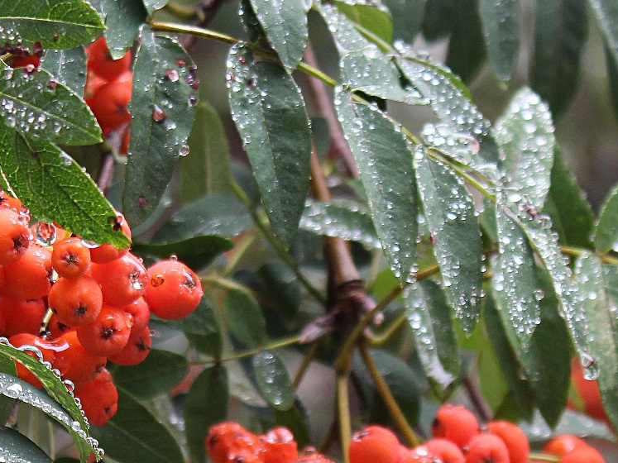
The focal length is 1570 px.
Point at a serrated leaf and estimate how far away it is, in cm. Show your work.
Location: (271, 134)
Opposite edges: (245, 45), (291, 238)
Apparent size = sqrt((291 - 245)**2 + (238 - 45)**2) = 198 px
True size ~ 3.6 cm
Depth = focal length * true size / apparent size = 1570 * 3.6 / 198 = 28.5 cm
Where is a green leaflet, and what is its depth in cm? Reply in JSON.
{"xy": [617, 342], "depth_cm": 29.4}
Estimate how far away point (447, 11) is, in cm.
38.8
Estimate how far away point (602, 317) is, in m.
0.297
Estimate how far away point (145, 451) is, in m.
0.309
